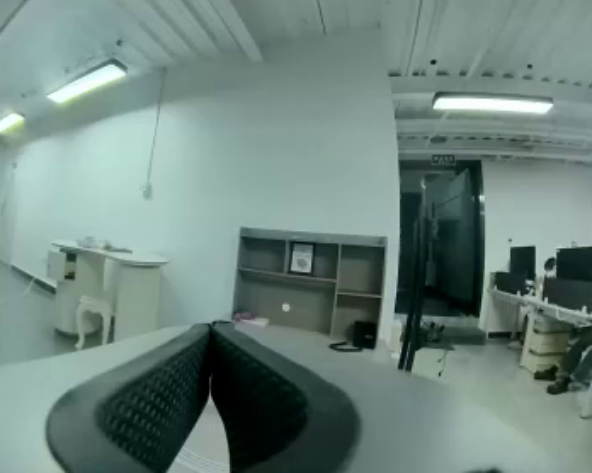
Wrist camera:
Out of the point at (125, 12) and the point at (147, 46), the one further from the camera is the point at (147, 46).
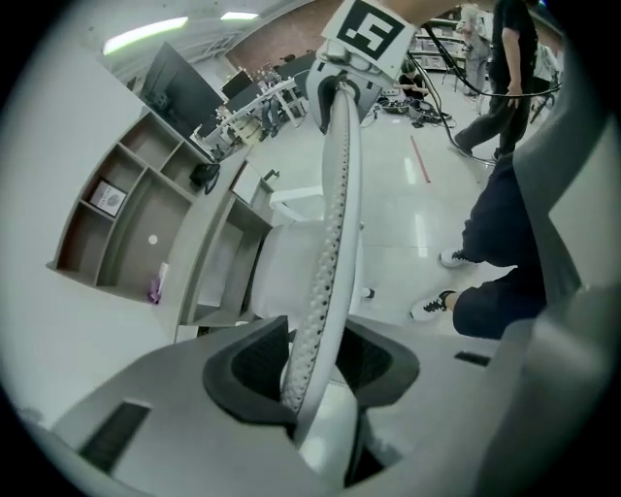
Out of the point at (241, 196) and the point at (189, 295), the one further from the camera is the point at (241, 196).
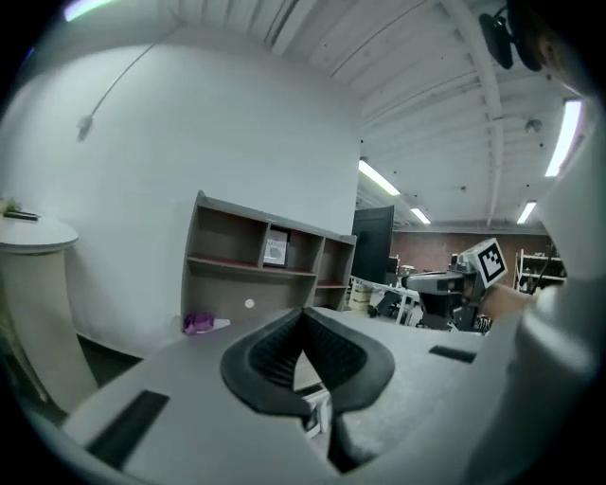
Out of the point at (191, 180) and the point at (343, 121), the one further from the camera is the point at (343, 121).
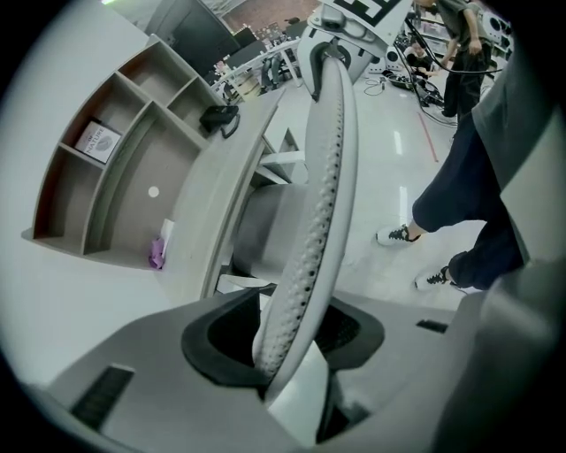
Out of the point at (238, 142) and the point at (398, 266), the one further from the camera is the point at (398, 266).
